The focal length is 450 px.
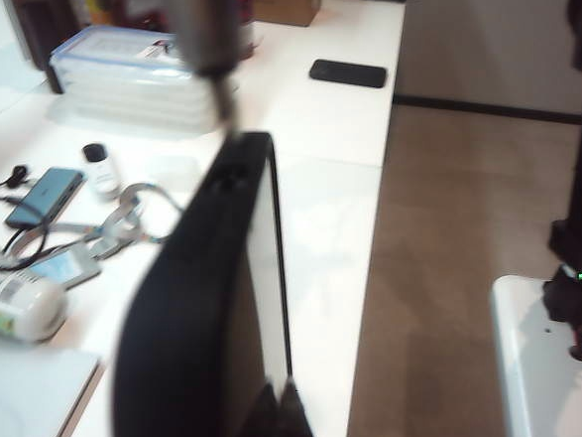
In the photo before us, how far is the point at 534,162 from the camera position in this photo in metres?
2.060

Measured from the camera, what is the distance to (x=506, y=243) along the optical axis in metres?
1.675

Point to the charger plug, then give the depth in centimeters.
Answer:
(18, 176), 70.8 centimeters

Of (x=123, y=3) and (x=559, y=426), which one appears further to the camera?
(x=123, y=3)

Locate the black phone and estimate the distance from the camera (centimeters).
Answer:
[349, 73], 98.4 centimeters

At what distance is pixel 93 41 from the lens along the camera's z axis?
0.822 metres

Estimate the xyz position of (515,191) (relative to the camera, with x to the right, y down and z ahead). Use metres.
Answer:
(0.959, -0.117, 1.908)

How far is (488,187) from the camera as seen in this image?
192.2 centimetres

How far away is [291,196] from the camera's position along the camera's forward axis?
69.5 cm

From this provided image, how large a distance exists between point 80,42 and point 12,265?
19.06 inches

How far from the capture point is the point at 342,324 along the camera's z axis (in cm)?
52.8

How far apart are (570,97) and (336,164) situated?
78.86 inches

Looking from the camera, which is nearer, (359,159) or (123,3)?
(359,159)

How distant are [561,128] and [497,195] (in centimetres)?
74.7

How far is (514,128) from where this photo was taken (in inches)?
89.29

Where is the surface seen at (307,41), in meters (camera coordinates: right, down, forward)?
(0.043, -0.444, 1.133)

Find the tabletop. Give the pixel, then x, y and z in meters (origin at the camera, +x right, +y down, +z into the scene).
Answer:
(325, 231), at (0.049, 0.019, 0.638)

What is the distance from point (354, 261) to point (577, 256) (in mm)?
260

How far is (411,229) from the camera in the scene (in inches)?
67.74

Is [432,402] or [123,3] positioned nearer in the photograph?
[123,3]
